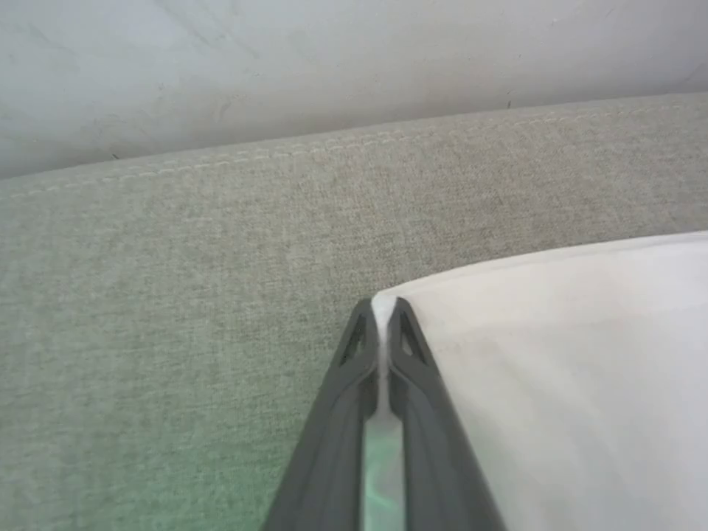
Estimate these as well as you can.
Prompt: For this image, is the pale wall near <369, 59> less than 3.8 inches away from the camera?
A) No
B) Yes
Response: A)

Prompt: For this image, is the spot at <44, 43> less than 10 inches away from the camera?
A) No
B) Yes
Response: B)

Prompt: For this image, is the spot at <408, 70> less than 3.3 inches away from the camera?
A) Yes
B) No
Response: B)

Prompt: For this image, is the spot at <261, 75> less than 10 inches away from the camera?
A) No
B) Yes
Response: B)

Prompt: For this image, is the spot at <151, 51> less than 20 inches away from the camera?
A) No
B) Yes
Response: B)

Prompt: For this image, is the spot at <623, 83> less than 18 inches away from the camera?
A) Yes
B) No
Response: A)

